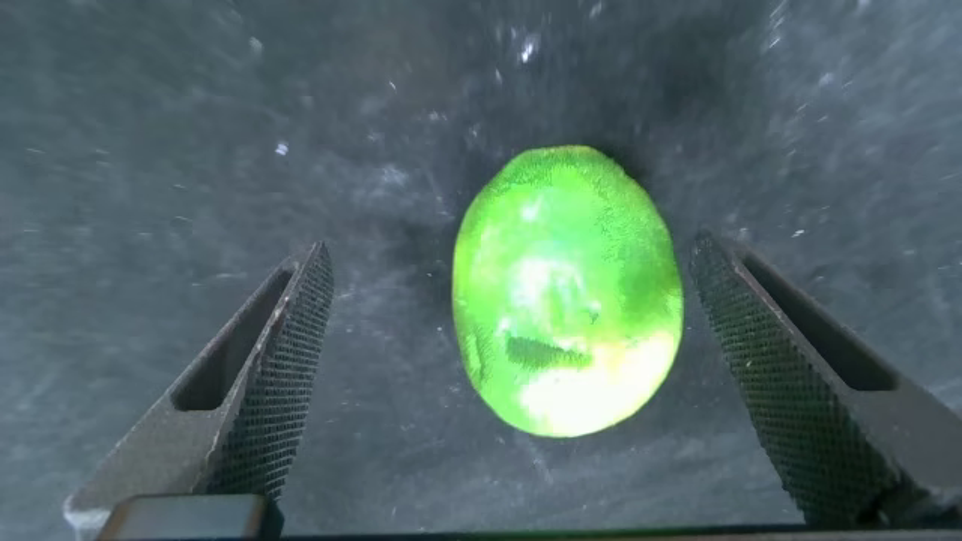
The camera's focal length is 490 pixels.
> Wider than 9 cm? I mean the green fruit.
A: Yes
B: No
B
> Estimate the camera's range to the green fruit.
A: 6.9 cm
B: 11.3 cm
B
